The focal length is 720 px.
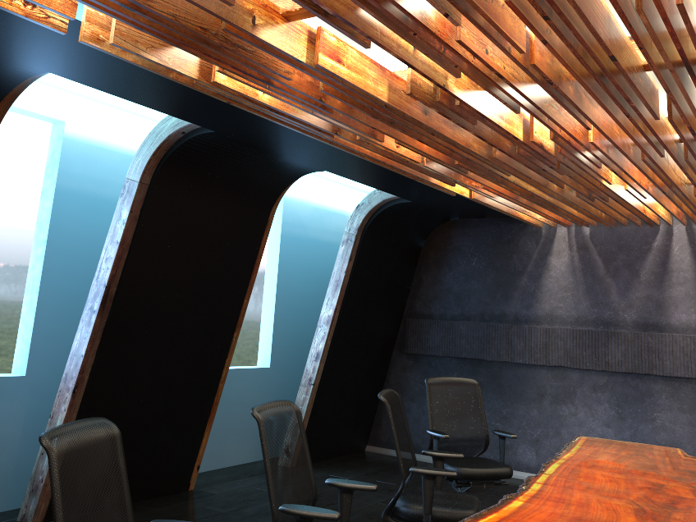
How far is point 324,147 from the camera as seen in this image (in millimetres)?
5803

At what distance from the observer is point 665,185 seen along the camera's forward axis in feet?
20.3

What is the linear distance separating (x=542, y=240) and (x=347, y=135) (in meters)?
4.71

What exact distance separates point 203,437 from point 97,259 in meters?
2.00

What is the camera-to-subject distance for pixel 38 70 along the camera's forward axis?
4223 mm

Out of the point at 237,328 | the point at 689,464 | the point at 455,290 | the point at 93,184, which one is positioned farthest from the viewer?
the point at 455,290

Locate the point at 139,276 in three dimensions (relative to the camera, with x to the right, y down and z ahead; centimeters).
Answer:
(-171, 12, 600)

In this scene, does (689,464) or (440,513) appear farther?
(689,464)

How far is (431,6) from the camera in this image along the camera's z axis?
2.98 meters

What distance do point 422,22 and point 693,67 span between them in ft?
4.52

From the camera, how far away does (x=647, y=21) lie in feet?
9.08

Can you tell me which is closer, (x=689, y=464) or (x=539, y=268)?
(x=689, y=464)

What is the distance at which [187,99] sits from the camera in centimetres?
467

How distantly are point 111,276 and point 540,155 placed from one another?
11.3 ft

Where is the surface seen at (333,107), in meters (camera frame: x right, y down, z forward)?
(-0.09, -0.91, 4.22)

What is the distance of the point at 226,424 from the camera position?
8471 millimetres

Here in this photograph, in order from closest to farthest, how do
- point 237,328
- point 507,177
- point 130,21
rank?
point 130,21 < point 507,177 < point 237,328

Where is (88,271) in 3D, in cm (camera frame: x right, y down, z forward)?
(-241, 9, 679)

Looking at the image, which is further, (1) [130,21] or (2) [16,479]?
(2) [16,479]

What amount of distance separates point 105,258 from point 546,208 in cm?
432

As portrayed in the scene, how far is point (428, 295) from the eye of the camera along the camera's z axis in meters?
9.77

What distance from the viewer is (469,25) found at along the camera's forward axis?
3.17m

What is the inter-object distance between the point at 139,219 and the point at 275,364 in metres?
3.79
